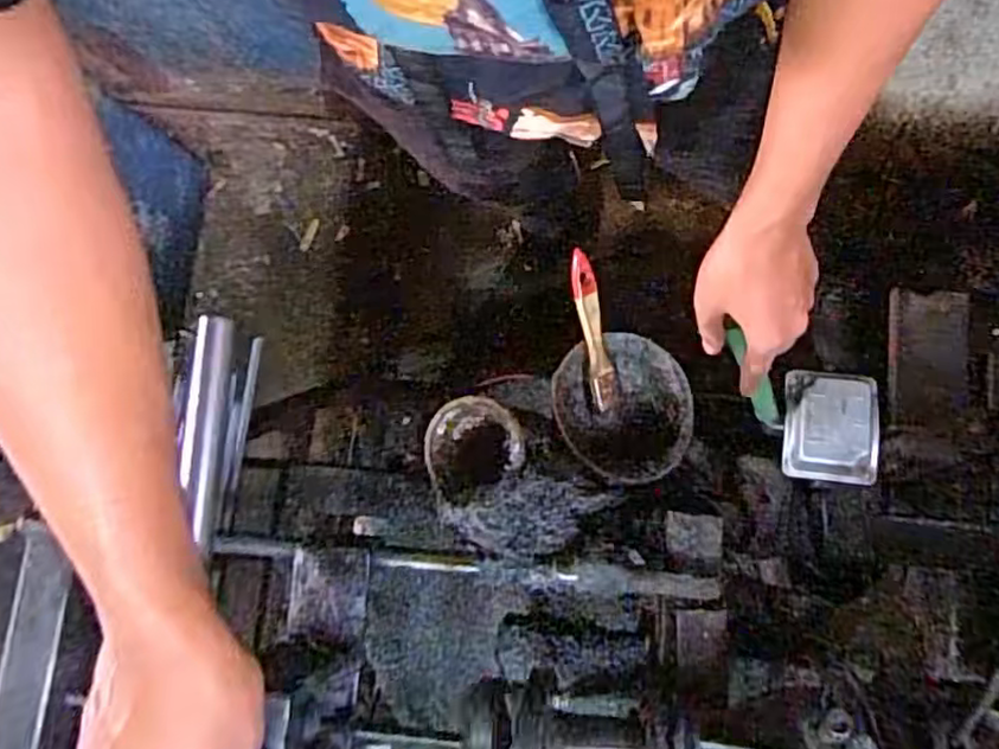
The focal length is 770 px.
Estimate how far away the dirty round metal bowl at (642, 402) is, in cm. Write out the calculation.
Edge pixels: (622, 332), (622, 486)
Physical size parallel to the image plane: about 13.3 cm
Size in the image = 486 - 332 = 154 px
Depth = focal length * physical size / size in the image = 770 * 13.3 / 154 = 66.5 cm
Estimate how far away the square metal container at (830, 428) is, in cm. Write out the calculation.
Edge pixels: (830, 373), (830, 483)
Physical size parallel to the image plane: about 8.8 cm
Size in the image = 483 - 373 = 110 px
Depth = focal length * physical size / size in the image = 770 * 8.8 / 110 = 61.6 cm
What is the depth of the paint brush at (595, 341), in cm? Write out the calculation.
Edge pixels: (577, 247), (609, 411)
Physical size parallel to the image plane: about 14.2 cm
Size in the image = sqrt((609 - 577)^2 + (411 - 247)^2) = 167 px
Depth = focal length * physical size / size in the image = 770 * 14.2 / 167 = 65.5 cm
